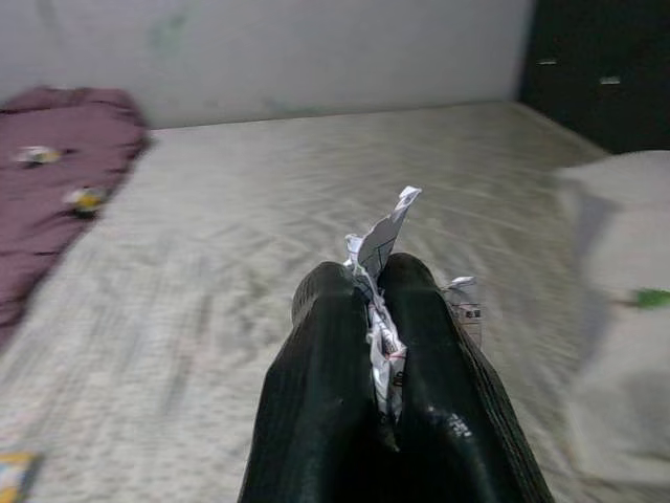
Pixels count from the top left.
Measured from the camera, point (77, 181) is 91.4 cm away.
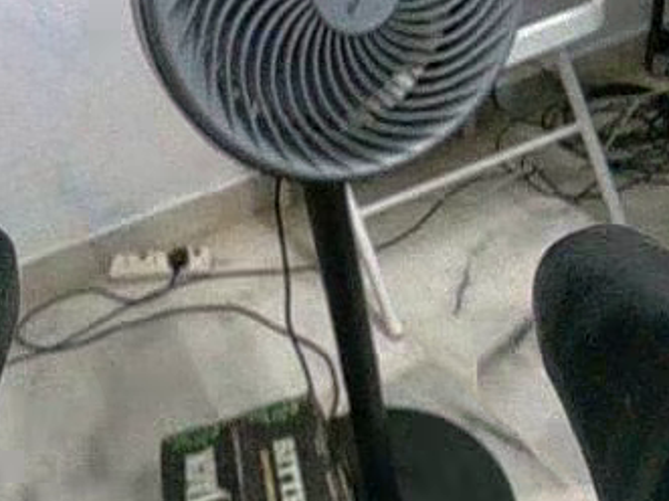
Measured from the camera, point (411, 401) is 107.2 cm away.
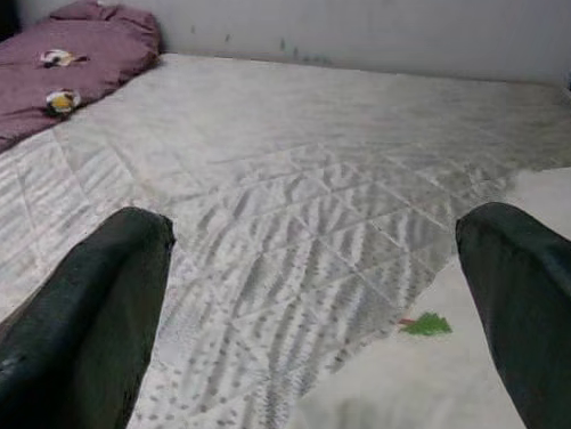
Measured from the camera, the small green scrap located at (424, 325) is 41.1 cm away.
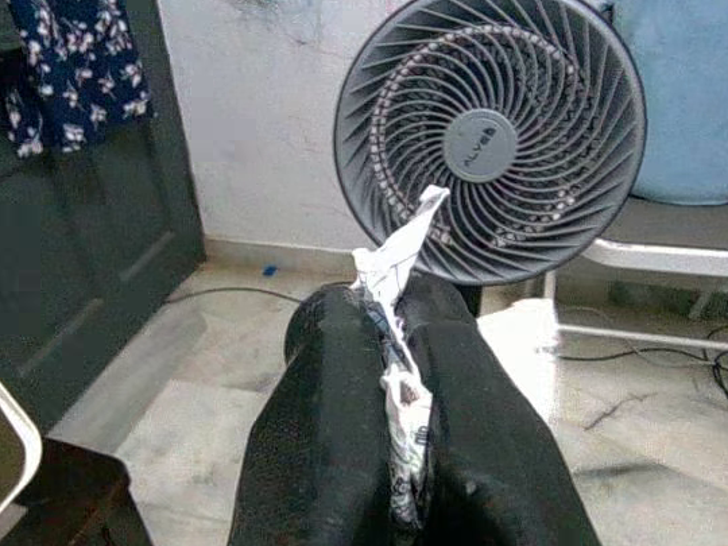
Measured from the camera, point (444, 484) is 5.8 cm away.
